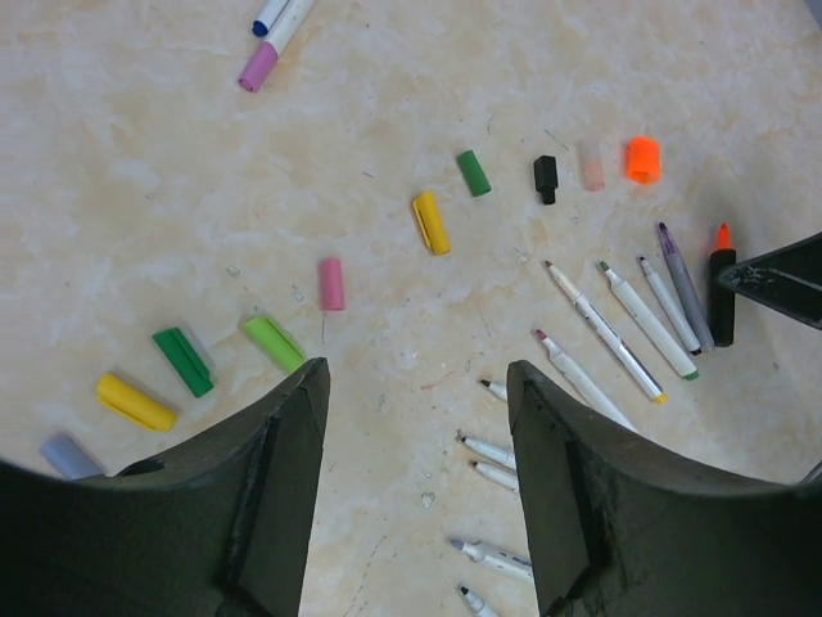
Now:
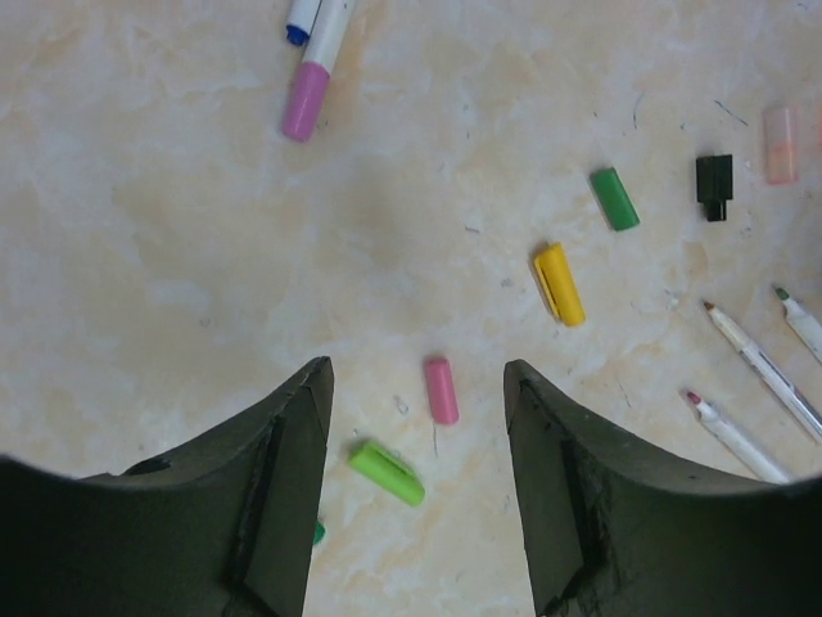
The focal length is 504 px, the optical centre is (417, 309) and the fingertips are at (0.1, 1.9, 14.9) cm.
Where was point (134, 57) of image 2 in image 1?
[145, 19]
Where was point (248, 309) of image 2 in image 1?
[186, 194]
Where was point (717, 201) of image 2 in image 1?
[548, 185]
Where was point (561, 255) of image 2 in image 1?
[433, 199]
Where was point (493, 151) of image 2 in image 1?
[387, 127]
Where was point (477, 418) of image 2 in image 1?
[360, 318]
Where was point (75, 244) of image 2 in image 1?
[65, 121]
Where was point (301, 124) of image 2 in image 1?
[253, 75]
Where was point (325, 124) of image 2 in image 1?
[270, 86]
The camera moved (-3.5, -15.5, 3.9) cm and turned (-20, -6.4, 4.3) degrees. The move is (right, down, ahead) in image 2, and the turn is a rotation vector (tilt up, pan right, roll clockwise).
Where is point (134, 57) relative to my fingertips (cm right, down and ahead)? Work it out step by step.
Same point in image 1: (145, 19)
Lens distortion: small
Without the rotation = (145, 19) rotated by (20, 6.4, -4.3) degrees = (109, -226)
Disparity in y = -226 - 57 = -283 px
Pixels from centre = -226 - 309 = -535 px
Depth = (focal length * move down - pixels from centre * move ahead) / disparity = (504 * (-15.5) - (-535) * 3.9) / (-283) = (-7812 - (-2086.5)) / (-283) = -5725.5 / (-283) = 20.2 cm
Right of the camera: about -11.5 cm
Down from the camera: about -10.3 cm
From the fingertips = (right, down, depth) - fingertips = (-11.5, -10.3, 20.2) - (0.1, 1.9, 14.9) = (-11.6, -12.2, 5.3) cm
Between the fingers? no
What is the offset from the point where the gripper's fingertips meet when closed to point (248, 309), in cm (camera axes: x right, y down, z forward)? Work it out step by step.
Same point in image 1: (186, 194)
Lens distortion: small
Without the rotation = (186, 194) rotated by (20, 6.4, -4.3) degrees = (208, 14)
Disparity in y = 14 - 309 = -295 px
Pixels from centre = 14 - 309 = -295 px
Depth = (focal length * move down - pixels from centre * move ahead) / disparity = (504 * (-15.5) - (-295) * 3.9) / (-295) = (-7812 - (-1150.5)) / (-295) = -6661.5 / (-295) = 22.6 cm
Right of the camera = (x - centre x) * depth / focal length = (248 - 417) * 22.6 / 504 = -7.6 cm
Down from the camera = (y - centre y) * depth / focal length = (309 - 309) * 22.6 / 504 = 0.0 cm
From the fingertips = (right, down, depth) - fingertips = (-7.6, 0.0, 22.6) - (0.1, 1.9, 14.9) = (-7.7, -1.9, 7.7) cm
Between the fingers? no
